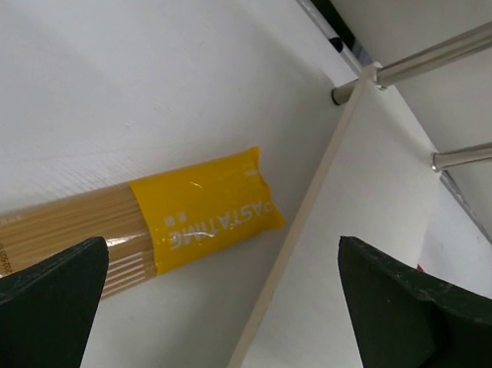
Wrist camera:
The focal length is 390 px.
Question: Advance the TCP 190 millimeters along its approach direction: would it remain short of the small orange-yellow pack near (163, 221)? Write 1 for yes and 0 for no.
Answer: 0

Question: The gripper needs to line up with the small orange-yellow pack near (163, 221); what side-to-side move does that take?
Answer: Should be 5.3 centimeters to the left.

